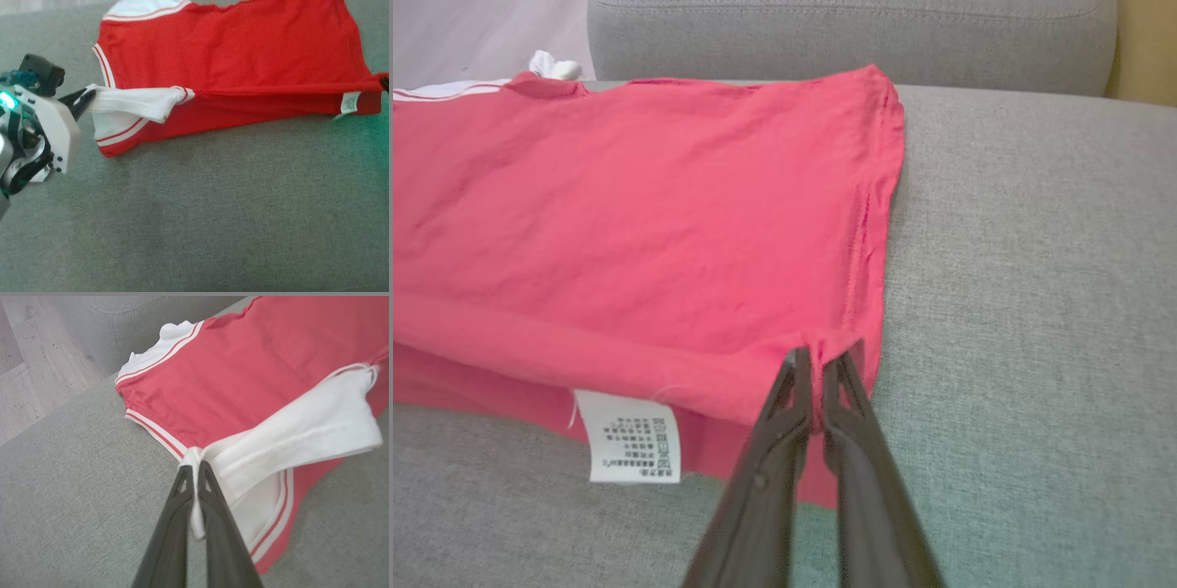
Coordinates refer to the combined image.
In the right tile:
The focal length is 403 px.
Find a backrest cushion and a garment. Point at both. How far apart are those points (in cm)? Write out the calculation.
Backrest cushion: pixel (851, 38), depth ≈ 36.8 cm
Garment: pixel (599, 221), depth ≈ 20.5 cm
Difference in the image plane ≈ 25.9 cm
Depth difference = 36.8 - 20.5 = 16.3 cm
Straight-line distance = √(difference in the image plane² + depth difference²) = √(25.9² + 16.3²) = 30.6 cm
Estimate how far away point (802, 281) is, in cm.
18.0
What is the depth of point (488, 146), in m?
0.241
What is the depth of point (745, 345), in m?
0.166
